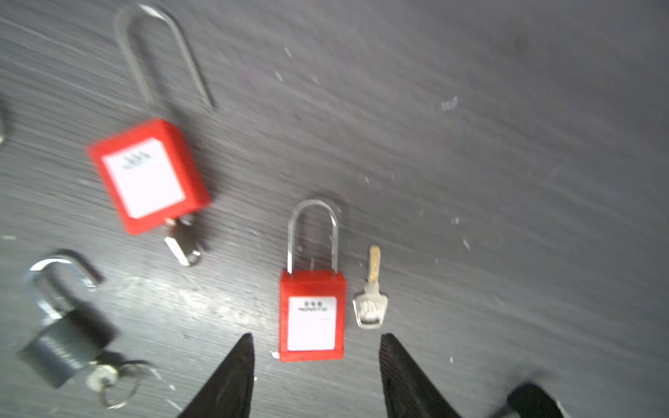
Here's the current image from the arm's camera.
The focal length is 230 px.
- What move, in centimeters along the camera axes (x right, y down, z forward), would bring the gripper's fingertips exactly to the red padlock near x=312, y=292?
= [-0.3, -0.7, 4.0]
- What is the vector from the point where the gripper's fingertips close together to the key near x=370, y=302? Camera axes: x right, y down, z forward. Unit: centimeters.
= [3.5, 0.8, 6.3]
